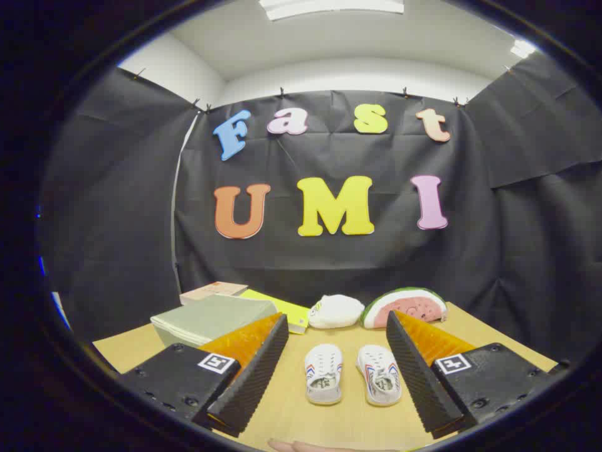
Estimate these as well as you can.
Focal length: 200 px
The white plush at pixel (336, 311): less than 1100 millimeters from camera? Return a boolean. True
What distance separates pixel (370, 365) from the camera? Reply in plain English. Seen from the camera, pixel (370, 365) lies at a depth of 290 millimeters.
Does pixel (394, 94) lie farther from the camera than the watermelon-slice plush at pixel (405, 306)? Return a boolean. True
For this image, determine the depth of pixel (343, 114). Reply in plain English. The camera is separated from pixel (343, 114) by 951 millimeters.
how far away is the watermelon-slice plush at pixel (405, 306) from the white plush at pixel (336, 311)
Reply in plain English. The straight-line distance between the white plush at pixel (336, 311) and the watermelon-slice plush at pixel (405, 306) is 226 millimeters.
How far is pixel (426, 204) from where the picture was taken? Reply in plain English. Along the camera's viewing axis, pixel (426, 204) is 838 millimeters out.
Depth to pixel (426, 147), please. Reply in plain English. From where the picture was taken, pixel (426, 147) is about 845 millimeters away.
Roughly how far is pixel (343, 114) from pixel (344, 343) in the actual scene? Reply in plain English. Pixel (343, 114) and pixel (344, 343) are 1207 millimeters apart.
